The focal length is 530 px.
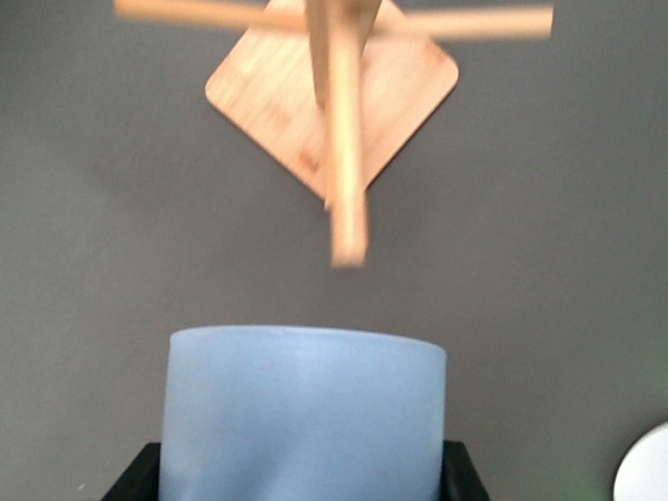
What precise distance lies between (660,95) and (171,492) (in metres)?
0.53

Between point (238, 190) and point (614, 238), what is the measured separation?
354 mm

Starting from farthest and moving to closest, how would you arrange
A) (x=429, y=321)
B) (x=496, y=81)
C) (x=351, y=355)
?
(x=429, y=321), (x=496, y=81), (x=351, y=355)

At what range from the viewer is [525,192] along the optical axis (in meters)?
0.49

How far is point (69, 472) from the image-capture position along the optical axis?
530 mm

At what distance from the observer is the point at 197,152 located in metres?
0.48

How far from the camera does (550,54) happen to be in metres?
0.48

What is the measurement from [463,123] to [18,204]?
0.41 m

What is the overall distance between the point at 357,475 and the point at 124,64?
457 mm

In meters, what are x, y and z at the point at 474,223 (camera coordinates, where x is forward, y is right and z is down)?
(0.499, 0.130, -0.025)

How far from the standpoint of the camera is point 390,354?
11.6 cm

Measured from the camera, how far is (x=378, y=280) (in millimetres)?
505

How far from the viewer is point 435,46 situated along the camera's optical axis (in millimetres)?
471

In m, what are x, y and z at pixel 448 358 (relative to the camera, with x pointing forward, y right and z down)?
(0.521, 0.112, 0.107)

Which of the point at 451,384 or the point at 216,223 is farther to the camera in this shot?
the point at 451,384

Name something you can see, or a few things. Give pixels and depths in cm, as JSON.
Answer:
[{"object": "cup", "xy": [305, 459], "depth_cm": 10.6}]

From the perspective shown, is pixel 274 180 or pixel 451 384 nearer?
pixel 274 180

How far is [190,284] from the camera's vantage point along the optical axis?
19.75 inches
